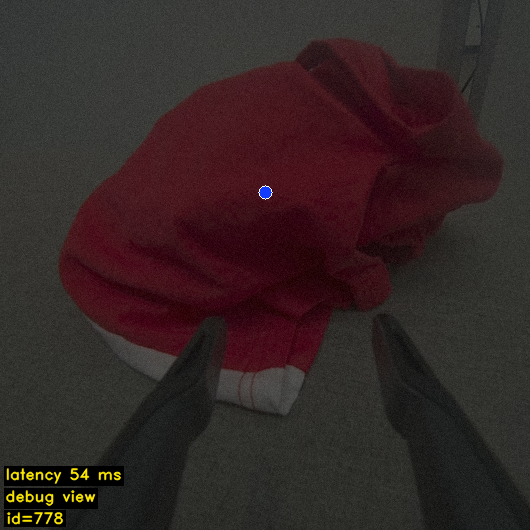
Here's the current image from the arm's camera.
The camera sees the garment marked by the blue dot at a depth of 118 mm.
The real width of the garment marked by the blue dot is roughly 157 mm.
